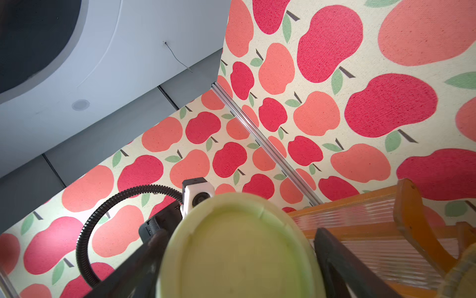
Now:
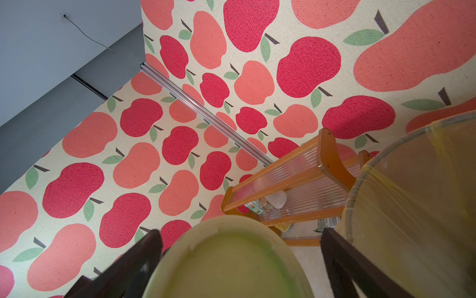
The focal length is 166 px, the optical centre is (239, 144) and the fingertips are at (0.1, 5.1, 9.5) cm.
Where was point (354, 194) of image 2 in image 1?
[456, 279]
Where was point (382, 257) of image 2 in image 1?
out of view
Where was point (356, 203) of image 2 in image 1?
[458, 293]
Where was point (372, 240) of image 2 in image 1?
out of view
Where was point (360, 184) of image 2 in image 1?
[467, 268]
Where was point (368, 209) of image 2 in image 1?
out of view
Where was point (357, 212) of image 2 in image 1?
out of view
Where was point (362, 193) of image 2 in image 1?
[470, 282]
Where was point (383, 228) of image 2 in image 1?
out of view
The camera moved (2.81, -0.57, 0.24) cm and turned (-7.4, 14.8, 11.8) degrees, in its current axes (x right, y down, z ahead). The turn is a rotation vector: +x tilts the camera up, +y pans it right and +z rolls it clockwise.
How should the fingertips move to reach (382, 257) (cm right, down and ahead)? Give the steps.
Match in image 1: out of view, so can't triangulate
Estimated depth ~ 22.0 cm
Right of the camera ~ 19.0 cm
Down from the camera ~ 14.1 cm
From the fingertips = (right, down, depth) - fingertips = (19.0, 14.1, 22.0) - (0.1, 5.1, 9.5) = (18.9, 9.0, 12.5) cm
Between the fingers? no
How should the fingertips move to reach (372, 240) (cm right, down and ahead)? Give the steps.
Match in image 1: out of view, so can't triangulate
Estimated depth ~ 23.0 cm
Right of the camera ~ 18.4 cm
Down from the camera ~ 12.5 cm
From the fingertips = (right, down, depth) - fingertips = (18.4, 12.5, 23.0) - (0.1, 5.1, 9.5) = (18.3, 7.4, 13.5) cm
Between the fingers? no
